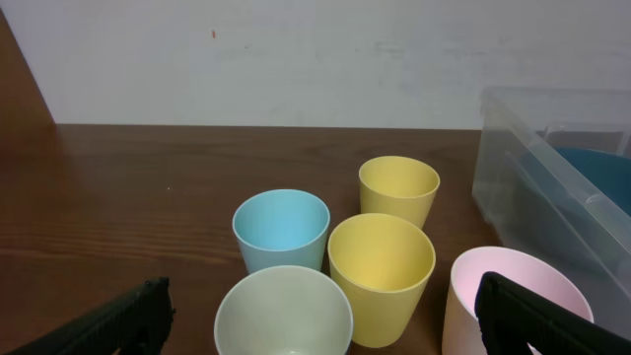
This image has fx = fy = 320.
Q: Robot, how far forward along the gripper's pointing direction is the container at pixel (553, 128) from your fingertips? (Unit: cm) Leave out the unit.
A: 30.1
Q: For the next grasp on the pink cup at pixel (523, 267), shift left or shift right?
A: right
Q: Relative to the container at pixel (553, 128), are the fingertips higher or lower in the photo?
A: lower
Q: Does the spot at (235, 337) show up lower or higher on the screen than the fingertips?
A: lower
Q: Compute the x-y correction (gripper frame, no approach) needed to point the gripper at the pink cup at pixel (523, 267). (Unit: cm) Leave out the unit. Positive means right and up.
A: [14.3, -8.1]
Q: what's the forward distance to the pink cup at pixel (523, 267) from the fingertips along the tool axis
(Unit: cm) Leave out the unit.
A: 10.0
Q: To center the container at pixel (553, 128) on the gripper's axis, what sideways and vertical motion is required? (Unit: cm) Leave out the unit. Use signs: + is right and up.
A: [28.5, -4.3]
